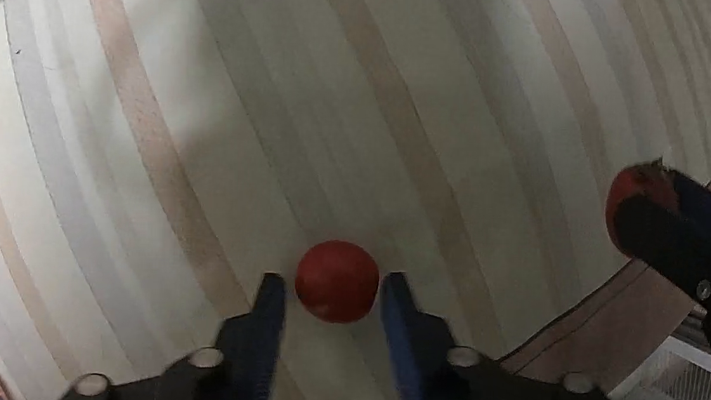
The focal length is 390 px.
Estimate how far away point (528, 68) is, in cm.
13.4
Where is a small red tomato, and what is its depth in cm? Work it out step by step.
Location: (336, 276)
Opposite edges: (330, 322), (343, 241)
Apparent size = √((343 − 330)² + (322 − 241)²) = 82 px
True size ≈ 2.6 cm
Depth = focal length × true size / apparent size = 390 × 2.6 / 82 = 12.4 cm
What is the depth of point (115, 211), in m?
0.124
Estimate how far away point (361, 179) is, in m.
0.131
